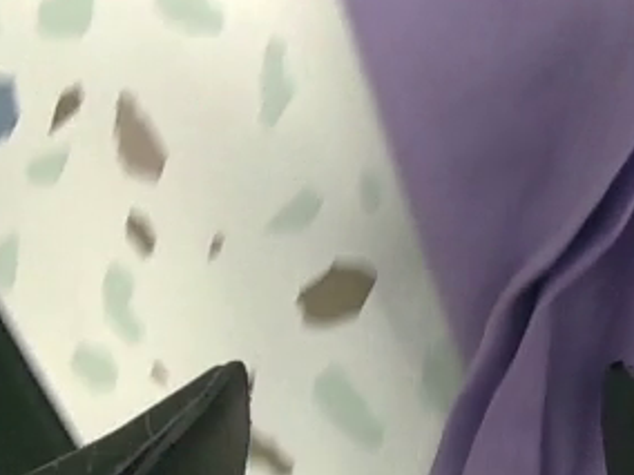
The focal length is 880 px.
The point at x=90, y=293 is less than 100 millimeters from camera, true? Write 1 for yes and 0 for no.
0
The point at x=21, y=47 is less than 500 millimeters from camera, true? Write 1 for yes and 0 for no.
1
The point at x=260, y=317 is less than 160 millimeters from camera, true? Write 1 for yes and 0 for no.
0
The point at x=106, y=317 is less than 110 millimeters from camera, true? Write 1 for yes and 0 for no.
0
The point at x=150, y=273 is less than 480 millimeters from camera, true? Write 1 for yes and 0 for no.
1
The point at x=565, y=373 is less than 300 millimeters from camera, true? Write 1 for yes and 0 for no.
1
